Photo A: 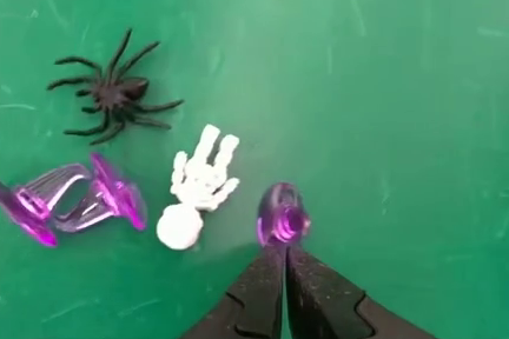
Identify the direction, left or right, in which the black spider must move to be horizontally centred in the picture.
right
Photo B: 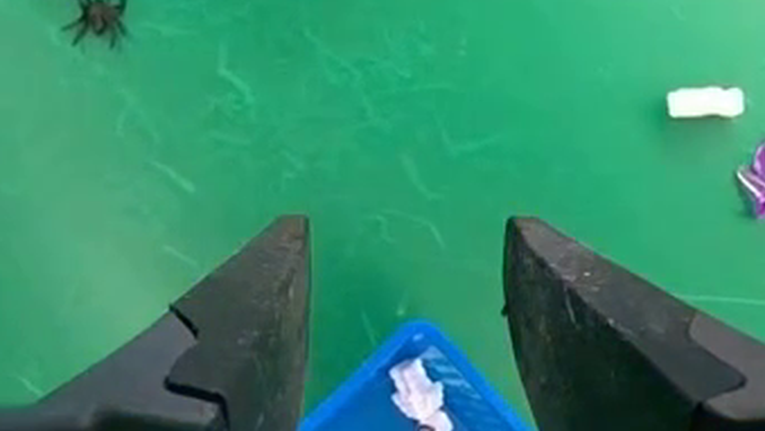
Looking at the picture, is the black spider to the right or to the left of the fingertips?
left
